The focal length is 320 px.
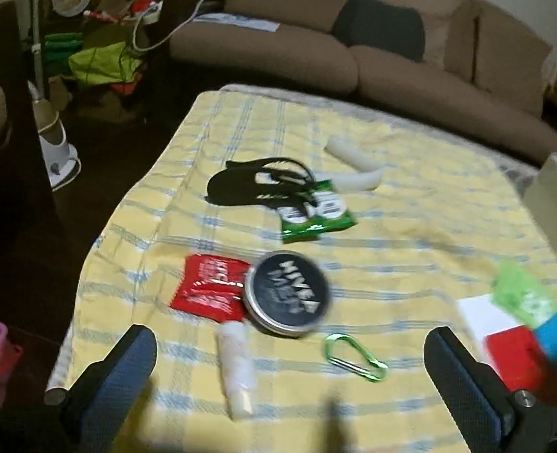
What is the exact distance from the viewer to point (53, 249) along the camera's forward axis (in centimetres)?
65.2

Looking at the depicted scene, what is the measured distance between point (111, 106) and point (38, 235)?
637mm

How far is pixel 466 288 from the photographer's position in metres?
0.250

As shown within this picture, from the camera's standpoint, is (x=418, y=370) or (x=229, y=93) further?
(x=229, y=93)

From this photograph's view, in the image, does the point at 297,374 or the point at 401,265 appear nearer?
the point at 297,374

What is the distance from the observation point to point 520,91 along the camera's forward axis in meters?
1.248

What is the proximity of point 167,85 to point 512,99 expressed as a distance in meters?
1.642

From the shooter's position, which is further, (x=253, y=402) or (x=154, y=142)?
(x=154, y=142)

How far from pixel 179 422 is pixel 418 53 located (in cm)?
150.2

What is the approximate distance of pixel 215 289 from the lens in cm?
20.2

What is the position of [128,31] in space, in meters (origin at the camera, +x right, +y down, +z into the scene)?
(-0.534, -0.694, 0.898)

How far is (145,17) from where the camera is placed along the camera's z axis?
874 millimetres

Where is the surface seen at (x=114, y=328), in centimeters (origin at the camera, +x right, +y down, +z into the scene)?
(-9.5, 5.8, 16.1)

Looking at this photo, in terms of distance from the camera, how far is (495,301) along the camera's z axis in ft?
0.800

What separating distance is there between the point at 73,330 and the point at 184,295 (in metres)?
0.076

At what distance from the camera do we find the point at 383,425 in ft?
0.514

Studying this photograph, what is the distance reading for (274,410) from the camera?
158 millimetres

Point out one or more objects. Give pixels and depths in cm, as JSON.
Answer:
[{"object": "green carabiner", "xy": [354, 355], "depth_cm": 19.0}, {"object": "red sachet", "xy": [208, 287], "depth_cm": 20.2}, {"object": "brown sofa", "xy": [399, 78], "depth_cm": 92.5}, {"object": "green packet", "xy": [318, 211], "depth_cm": 27.0}, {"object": "dark round Nivea tin", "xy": [286, 294], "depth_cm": 19.5}, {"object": "yellow checked tablecloth", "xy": [395, 225], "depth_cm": 27.3}]
